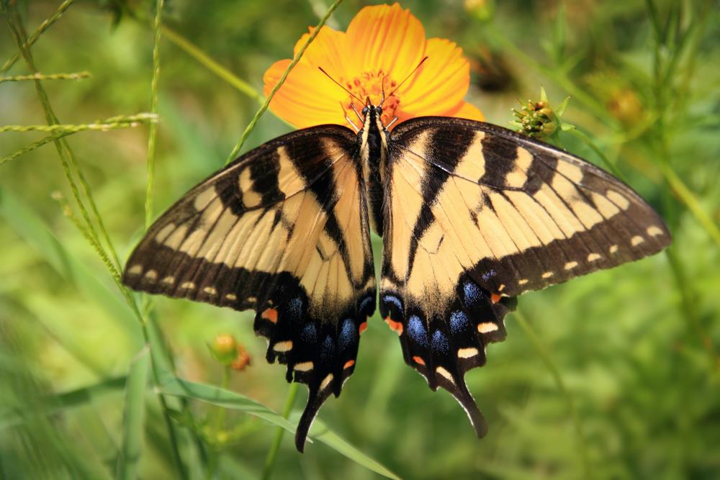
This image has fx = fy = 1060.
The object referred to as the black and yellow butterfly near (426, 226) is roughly 9.8 centimetres long.
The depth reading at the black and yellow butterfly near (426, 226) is 20.3 centimetres.
